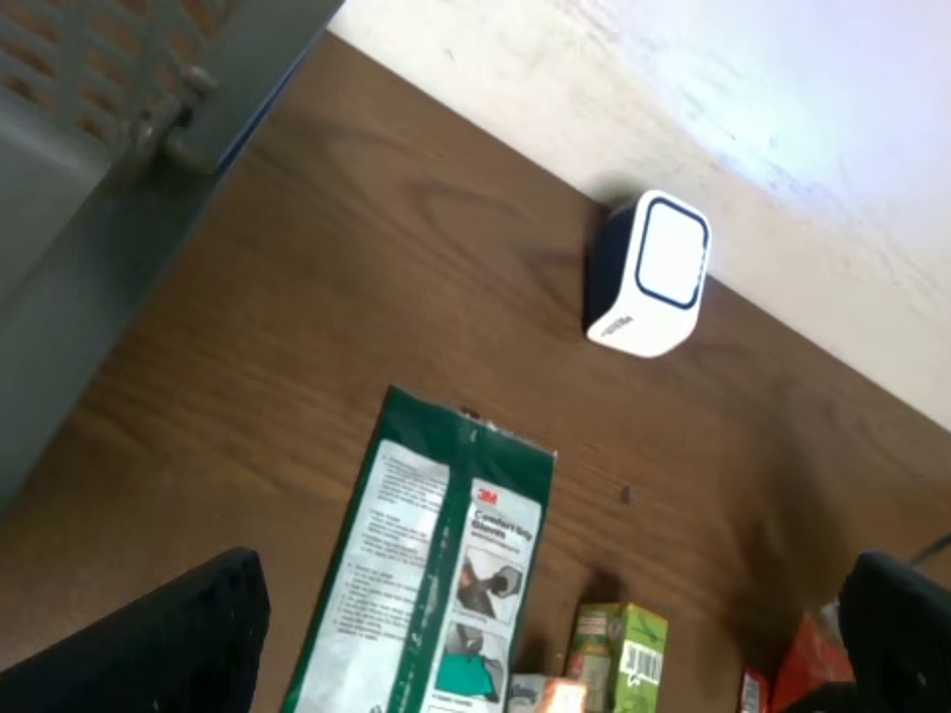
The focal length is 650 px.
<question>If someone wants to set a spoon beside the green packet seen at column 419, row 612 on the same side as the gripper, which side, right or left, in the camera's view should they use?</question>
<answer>Right.</answer>
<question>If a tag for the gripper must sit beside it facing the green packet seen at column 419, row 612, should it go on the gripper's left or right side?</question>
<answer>Left.</answer>
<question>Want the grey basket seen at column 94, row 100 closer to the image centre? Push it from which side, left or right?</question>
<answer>Left.</answer>
